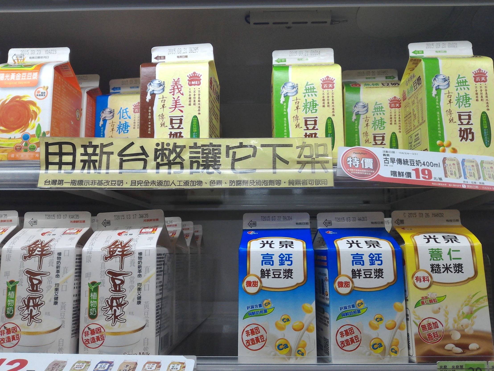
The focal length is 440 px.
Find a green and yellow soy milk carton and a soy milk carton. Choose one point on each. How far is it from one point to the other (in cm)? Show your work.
Green and yellow soy milk carton: at (307, 96), depth ≈ 48.3 cm
Soy milk carton: at (358, 289), depth ≈ 42.8 cm
Difference across the image ≈ 20.4 cm
Depth difference = 48.3 - 42.8 = 5.5 cm
Distance = √(difference across the image² + depth difference²) = √(20.4² + 5.5²) = 21.1 cm
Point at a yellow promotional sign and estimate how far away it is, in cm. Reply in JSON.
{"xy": [186, 162], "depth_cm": 41.8}
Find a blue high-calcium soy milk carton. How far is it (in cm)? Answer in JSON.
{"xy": [276, 290], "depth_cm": 42.8}
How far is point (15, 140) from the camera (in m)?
0.464
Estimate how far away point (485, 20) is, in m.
0.509
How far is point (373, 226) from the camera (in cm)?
47.2
